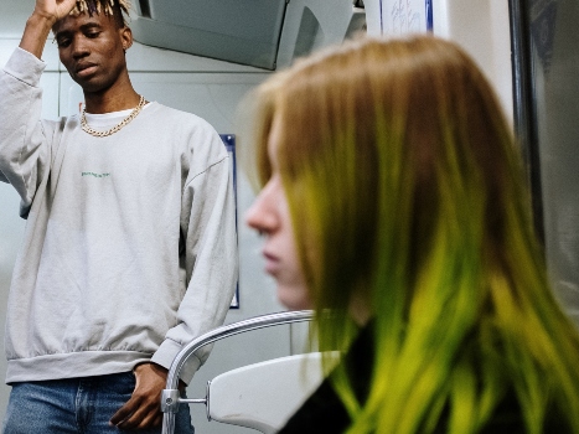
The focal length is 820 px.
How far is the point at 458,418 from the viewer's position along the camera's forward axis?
19.9 inches

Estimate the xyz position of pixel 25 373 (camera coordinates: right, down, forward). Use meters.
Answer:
(-0.49, 0.29, 1.52)

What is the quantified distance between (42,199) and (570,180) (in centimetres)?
102

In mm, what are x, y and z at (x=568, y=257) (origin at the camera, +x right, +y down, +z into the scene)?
(401, 58, 1193)

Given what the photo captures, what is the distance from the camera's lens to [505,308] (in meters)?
0.56

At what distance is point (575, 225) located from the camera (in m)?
1.19

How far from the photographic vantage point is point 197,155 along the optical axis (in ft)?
5.62

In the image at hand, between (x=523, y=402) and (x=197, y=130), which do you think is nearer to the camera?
(x=523, y=402)

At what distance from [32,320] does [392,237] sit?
115 cm

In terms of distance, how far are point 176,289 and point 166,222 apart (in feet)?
0.45

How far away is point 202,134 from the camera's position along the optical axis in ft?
5.74

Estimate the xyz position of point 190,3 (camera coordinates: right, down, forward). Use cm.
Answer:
(-37, -79, 303)

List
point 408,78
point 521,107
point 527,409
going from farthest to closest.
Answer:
point 521,107 → point 408,78 → point 527,409

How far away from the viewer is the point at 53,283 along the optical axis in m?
1.58

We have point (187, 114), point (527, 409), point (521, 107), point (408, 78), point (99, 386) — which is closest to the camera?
point (527, 409)

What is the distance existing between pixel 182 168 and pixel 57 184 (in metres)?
0.26

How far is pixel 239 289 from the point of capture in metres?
3.39

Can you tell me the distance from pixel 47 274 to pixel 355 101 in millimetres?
1137

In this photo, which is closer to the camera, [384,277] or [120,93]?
[384,277]

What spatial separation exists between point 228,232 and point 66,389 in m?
0.46

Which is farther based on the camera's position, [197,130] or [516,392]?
[197,130]

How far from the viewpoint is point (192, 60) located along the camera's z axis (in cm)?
351

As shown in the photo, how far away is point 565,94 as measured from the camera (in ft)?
3.93
